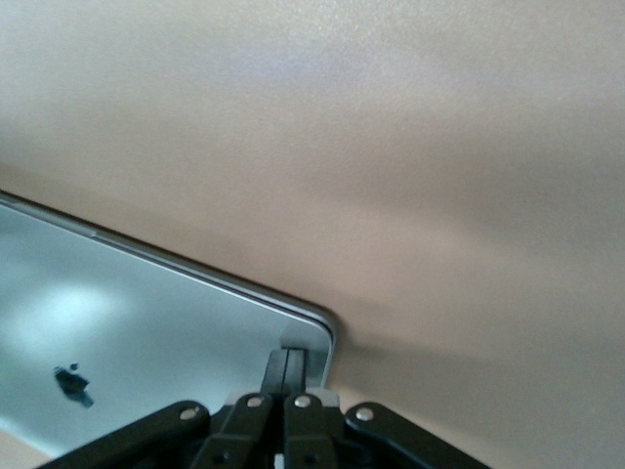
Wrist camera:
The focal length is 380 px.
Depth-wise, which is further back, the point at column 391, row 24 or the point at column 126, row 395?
I'd go with the point at column 126, row 395.

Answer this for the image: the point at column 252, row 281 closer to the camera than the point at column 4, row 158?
Yes.

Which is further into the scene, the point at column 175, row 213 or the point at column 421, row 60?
The more distant is the point at column 175, row 213.

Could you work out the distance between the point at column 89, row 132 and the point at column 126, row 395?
I get 149 millimeters.

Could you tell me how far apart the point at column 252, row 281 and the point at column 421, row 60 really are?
My estimate is 110 millimeters.

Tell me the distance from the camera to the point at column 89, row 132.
The depth is 169 millimeters.

